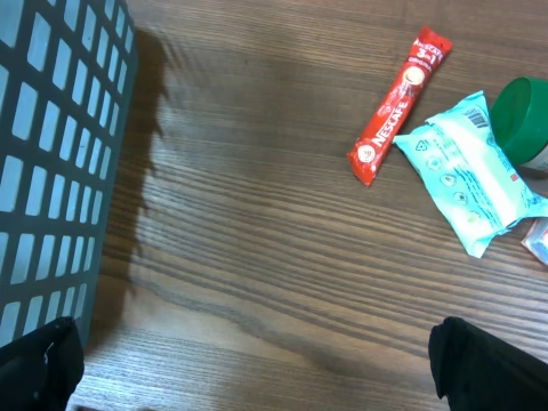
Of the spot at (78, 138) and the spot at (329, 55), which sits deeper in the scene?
the spot at (329, 55)
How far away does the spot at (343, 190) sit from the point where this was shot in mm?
336 millimetres
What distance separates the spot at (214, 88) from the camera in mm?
350 millimetres
